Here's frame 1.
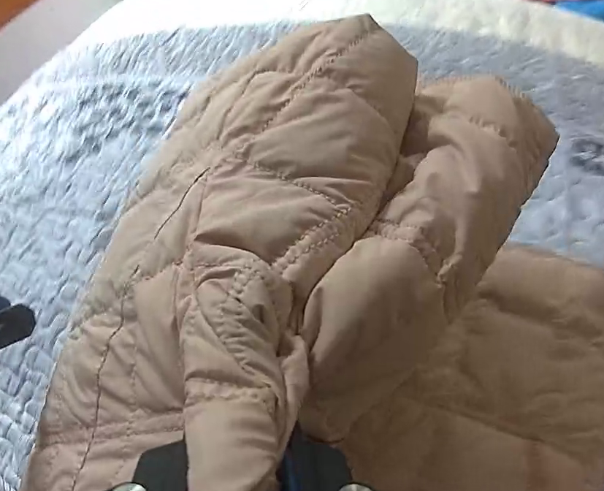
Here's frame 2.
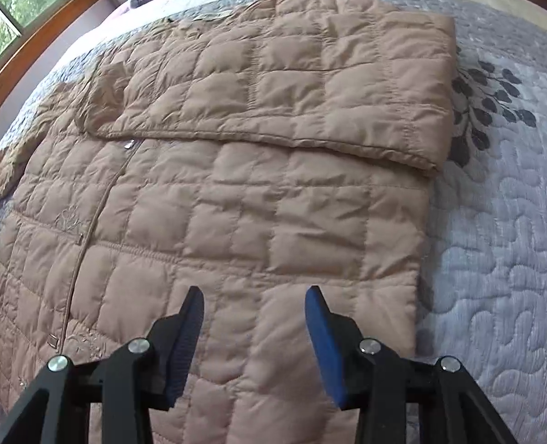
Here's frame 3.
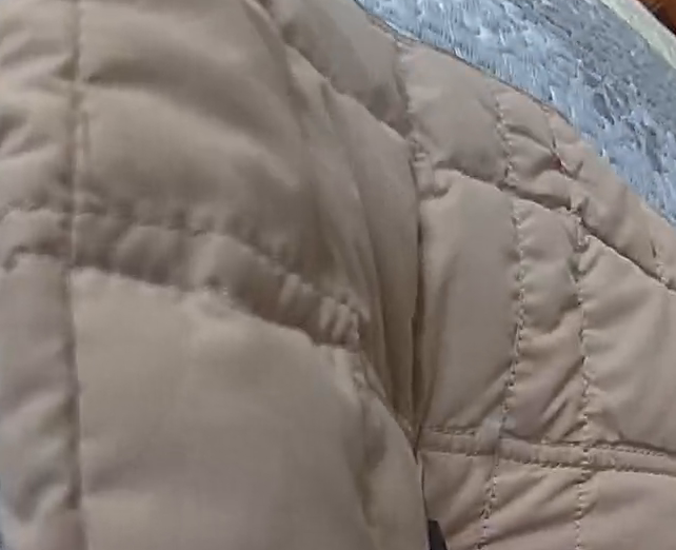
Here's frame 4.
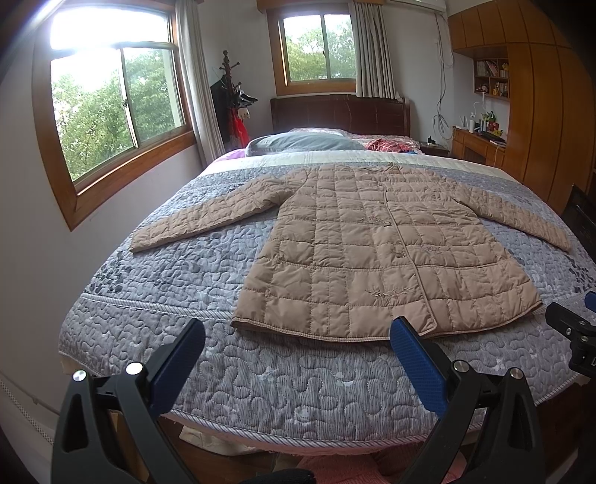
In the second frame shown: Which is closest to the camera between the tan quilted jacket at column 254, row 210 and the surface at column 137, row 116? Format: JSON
{"estimate": "tan quilted jacket at column 254, row 210"}

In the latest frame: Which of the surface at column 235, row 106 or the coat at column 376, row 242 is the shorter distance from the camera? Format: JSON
{"estimate": "coat at column 376, row 242"}

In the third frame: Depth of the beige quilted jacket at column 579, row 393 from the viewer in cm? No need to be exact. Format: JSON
{"estimate_cm": 15}

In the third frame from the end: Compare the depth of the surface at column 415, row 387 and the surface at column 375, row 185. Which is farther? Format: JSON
{"estimate": "surface at column 375, row 185"}

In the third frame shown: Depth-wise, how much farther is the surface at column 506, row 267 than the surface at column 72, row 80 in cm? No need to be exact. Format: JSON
{"estimate_cm": 8}

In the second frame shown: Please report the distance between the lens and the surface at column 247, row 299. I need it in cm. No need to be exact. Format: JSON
{"estimate_cm": 14}

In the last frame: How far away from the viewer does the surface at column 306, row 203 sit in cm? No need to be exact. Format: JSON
{"estimate_cm": 47}

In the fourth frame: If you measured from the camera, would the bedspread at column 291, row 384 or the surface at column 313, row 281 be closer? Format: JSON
{"estimate": "bedspread at column 291, row 384"}

